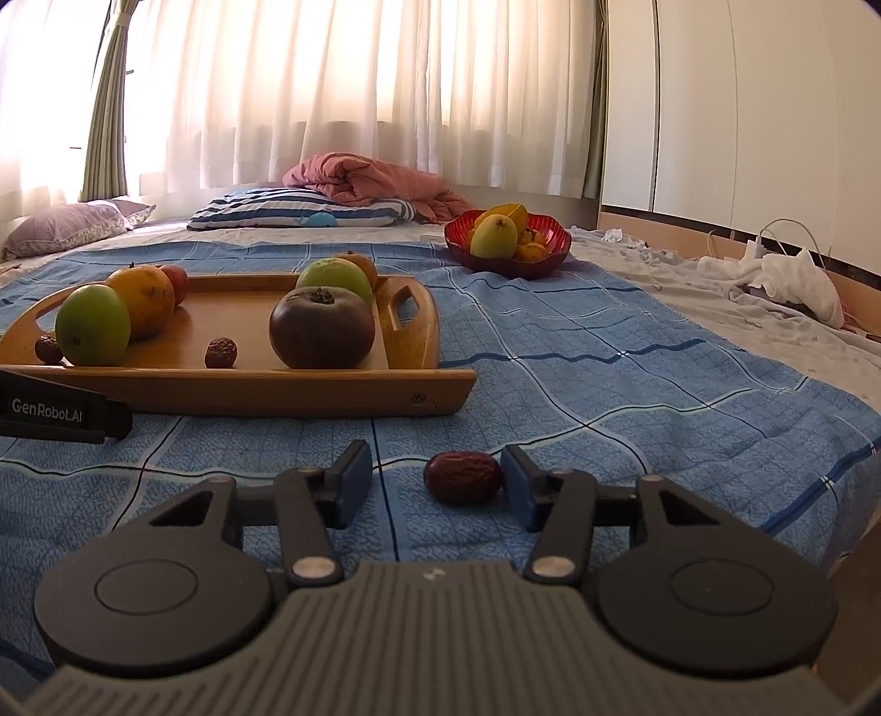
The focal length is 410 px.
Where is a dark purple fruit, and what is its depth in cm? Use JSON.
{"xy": [319, 326], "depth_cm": 22.1}
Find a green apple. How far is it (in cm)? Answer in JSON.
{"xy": [325, 272], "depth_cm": 28.1}
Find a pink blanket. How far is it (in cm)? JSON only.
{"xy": [353, 180], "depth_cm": 114.1}
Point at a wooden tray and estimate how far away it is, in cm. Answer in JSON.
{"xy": [163, 374], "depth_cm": 18.4}
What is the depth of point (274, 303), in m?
0.371
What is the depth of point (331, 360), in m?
0.224
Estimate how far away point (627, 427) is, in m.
0.186
